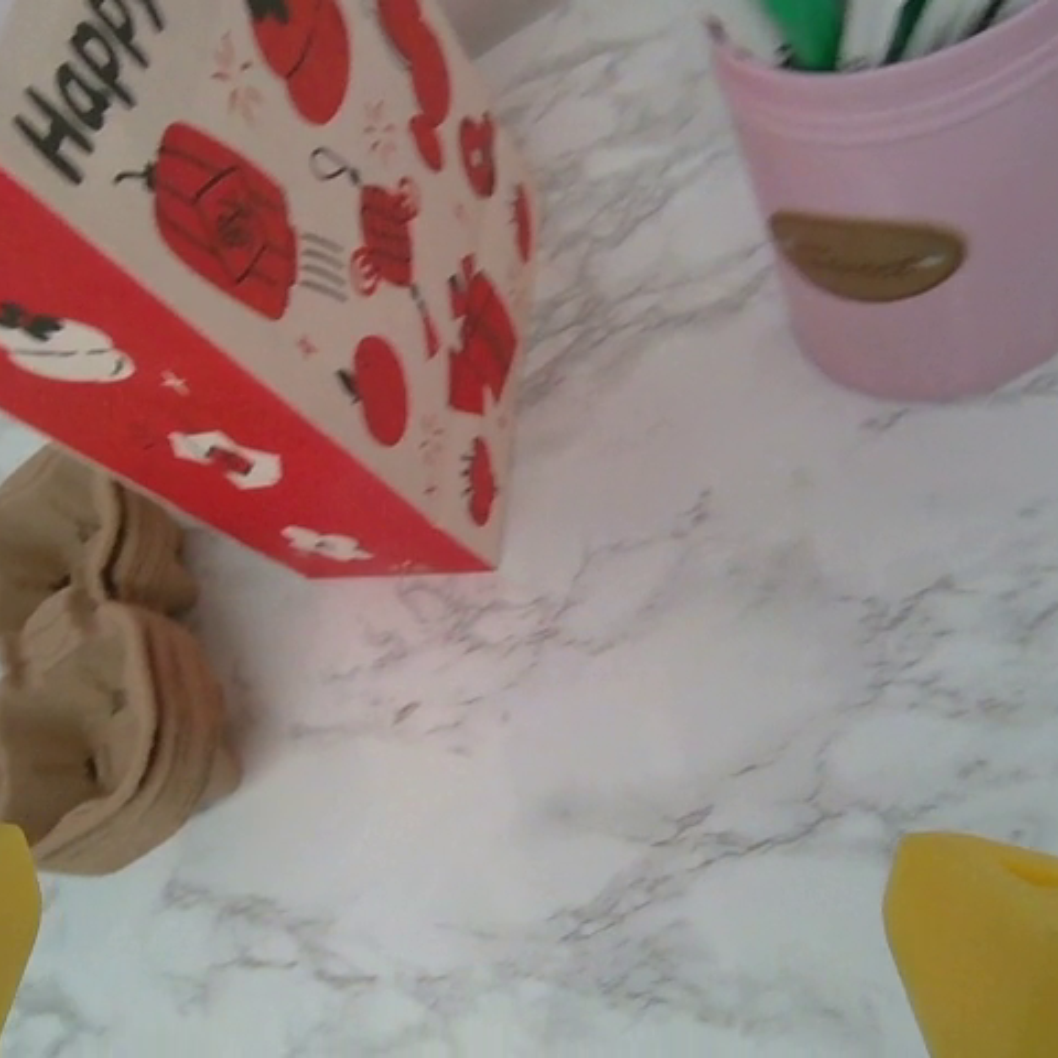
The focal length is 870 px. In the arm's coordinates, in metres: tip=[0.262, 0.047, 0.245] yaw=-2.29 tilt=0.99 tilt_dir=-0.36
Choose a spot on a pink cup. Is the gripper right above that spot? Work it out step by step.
Pink cup: at (933, 192)
Spot straight below the gripper: (806, 945)
Error right in the image ~ 0.080 m
Error up in the image ~ 0.177 m
Image right, in the arm's axes = (cos(yaw), sin(yaw)) = (cos(-2.29), sin(-2.29)) = (-0.659, -0.752)
Image up, in the arm's axes = (-sin(yaw), cos(yaw)) = (0.752, -0.659)
Move = error right * image right + error up * image up = 0.080 * (-0.659, -0.752) + 0.177 * (0.752, -0.659) = (0.080, -0.177) m
Goal = tip + move = (0.262, 0.047) + (0.080, -0.177) = (0.342, -0.130) m
Distance to move = sqrt(0.080**2 + (-0.177)**2) = 0.194 m
Lined up (within 0.02 m)? 0.194 >= 0.02, so no
